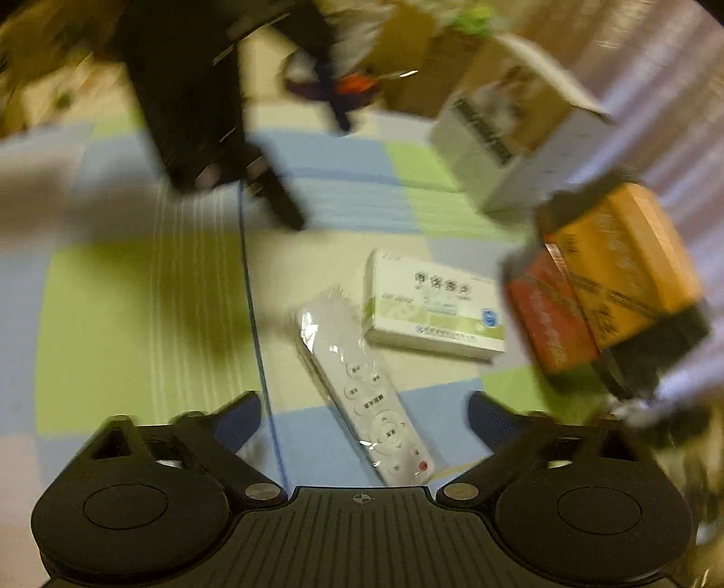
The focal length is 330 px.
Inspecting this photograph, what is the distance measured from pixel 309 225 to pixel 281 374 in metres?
0.11

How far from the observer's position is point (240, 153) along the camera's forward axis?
11.6 cm

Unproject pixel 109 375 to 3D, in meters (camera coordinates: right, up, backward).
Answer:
(-0.128, -0.032, -0.136)

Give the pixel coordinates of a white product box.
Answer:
[516, 131]

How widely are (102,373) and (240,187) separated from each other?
0.16 m

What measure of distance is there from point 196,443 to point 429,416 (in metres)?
0.16

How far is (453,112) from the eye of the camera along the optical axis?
329mm

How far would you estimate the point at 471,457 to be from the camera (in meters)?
0.20

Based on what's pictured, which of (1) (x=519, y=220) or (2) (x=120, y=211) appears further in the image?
(1) (x=519, y=220)

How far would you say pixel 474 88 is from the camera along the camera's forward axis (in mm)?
289

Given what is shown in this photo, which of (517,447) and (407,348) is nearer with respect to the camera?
(517,447)

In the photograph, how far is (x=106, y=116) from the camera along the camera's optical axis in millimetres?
196

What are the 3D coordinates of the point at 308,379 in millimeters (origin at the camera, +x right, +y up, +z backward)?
(-29, -37, -185)

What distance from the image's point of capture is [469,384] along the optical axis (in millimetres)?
230

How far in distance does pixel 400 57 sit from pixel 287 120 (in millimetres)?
822

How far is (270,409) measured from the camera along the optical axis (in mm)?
169

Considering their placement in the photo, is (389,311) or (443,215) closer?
(389,311)

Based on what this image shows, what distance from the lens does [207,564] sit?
0.119ft
